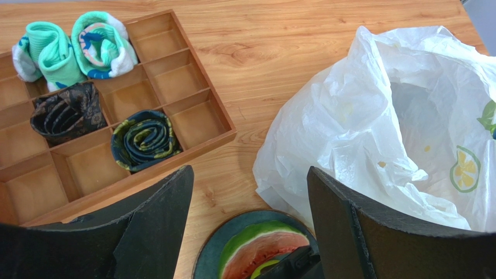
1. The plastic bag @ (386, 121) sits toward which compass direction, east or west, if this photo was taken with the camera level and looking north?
east
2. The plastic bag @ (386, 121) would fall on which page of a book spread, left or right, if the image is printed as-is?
right
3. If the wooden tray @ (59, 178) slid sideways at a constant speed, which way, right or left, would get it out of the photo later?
right
